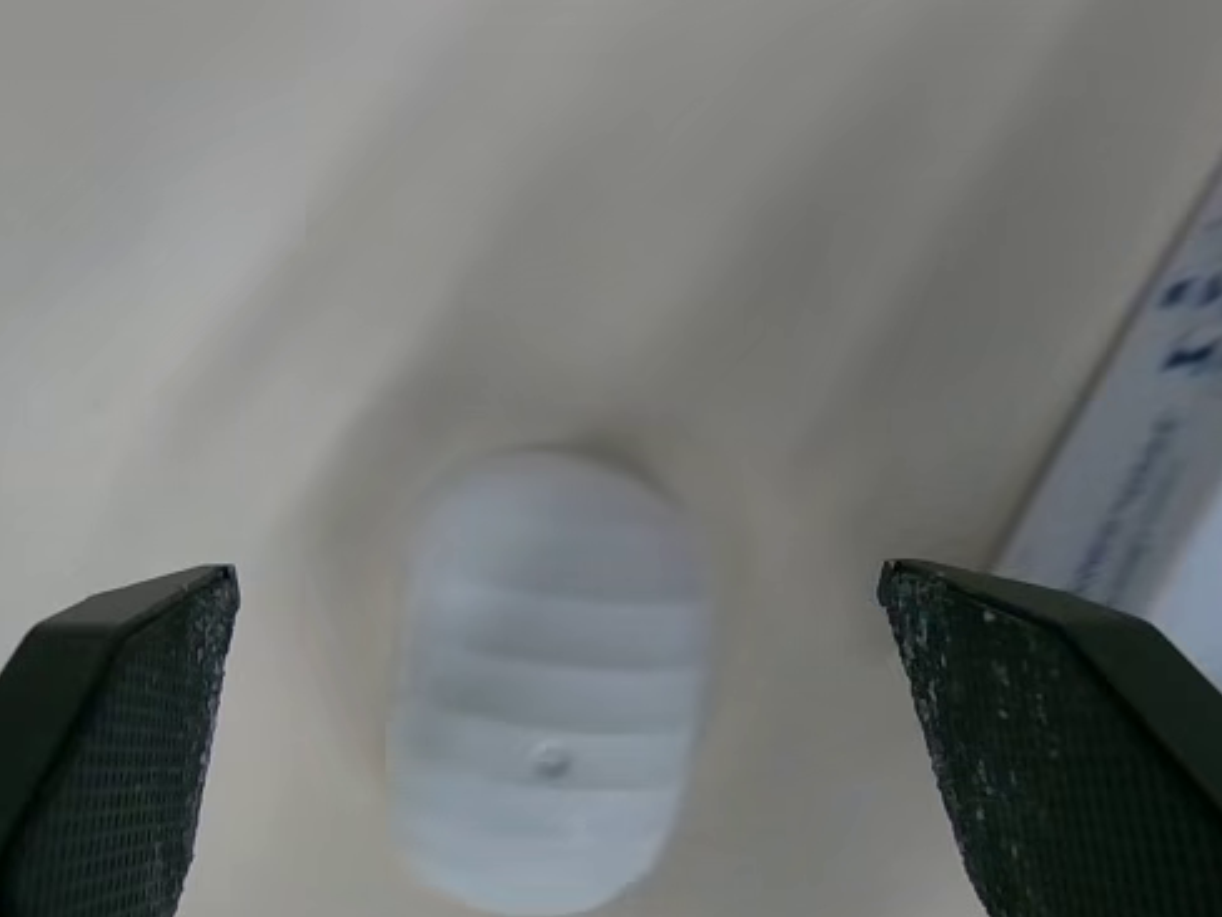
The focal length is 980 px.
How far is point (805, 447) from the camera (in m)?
0.136
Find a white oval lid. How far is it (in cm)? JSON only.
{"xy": [547, 680], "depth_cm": 13.2}
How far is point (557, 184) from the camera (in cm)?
13.3
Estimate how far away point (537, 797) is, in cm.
13.1
